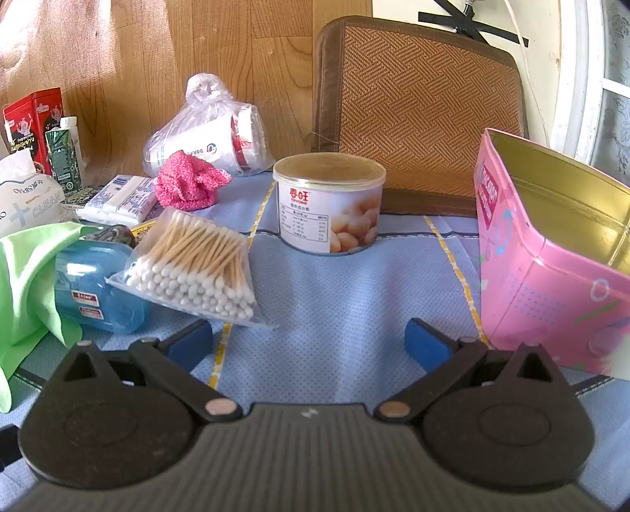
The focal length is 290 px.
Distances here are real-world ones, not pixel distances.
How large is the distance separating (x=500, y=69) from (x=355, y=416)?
497 millimetres

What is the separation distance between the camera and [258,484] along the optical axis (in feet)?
0.12

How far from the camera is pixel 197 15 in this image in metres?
0.29

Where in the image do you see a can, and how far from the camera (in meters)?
(328,204), 0.178 meters

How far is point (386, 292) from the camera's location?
0.533ft

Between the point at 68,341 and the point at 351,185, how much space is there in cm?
19.1

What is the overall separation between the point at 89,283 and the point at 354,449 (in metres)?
0.14

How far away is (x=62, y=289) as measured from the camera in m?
0.11

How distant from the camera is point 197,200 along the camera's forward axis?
25.6cm

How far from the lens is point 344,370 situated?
0.12m

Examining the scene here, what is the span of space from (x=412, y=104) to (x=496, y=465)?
1.309 feet

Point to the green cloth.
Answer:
(27, 271)

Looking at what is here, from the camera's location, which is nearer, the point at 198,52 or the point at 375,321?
the point at 375,321

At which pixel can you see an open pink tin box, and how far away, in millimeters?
[551,251], 91 millimeters

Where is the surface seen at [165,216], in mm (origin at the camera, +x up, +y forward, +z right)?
(21, 160, -83)

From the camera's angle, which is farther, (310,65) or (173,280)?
(310,65)

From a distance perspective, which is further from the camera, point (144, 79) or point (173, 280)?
point (144, 79)

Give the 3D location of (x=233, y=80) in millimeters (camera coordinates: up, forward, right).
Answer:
(241, 356, -101)

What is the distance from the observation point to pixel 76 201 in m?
0.25

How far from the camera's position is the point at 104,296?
117 millimetres
